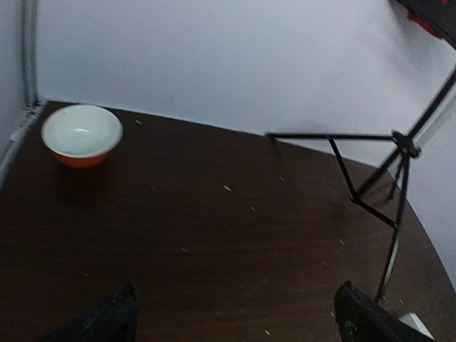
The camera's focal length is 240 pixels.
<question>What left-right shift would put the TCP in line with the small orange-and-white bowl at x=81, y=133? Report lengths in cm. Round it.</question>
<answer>left: 24 cm</answer>
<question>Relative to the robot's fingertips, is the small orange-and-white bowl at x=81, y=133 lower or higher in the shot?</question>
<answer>higher</answer>
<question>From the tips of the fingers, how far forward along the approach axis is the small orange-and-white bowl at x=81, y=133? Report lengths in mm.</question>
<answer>approximately 249 mm</answer>
